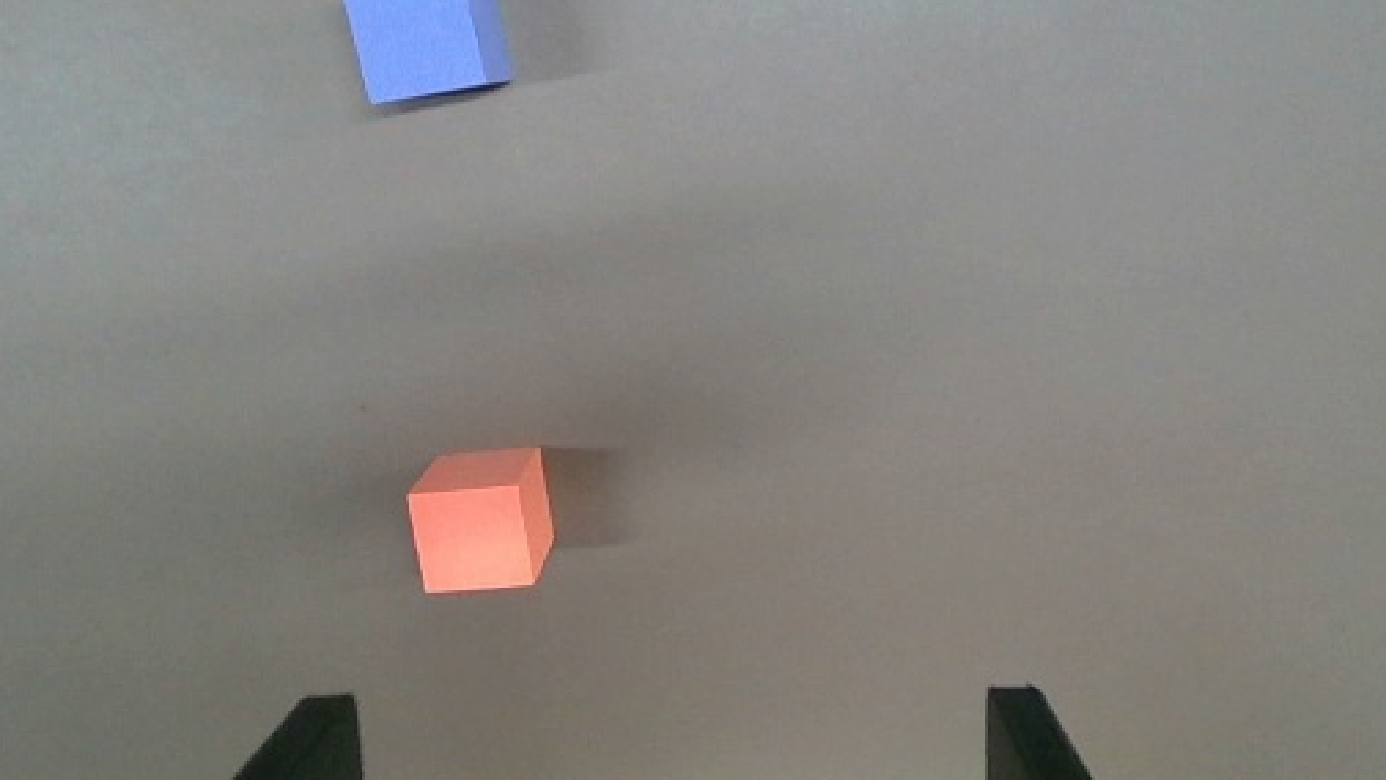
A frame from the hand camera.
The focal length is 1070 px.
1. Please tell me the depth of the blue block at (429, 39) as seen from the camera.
Somewhere near 20.1 inches.
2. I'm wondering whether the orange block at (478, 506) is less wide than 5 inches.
Yes
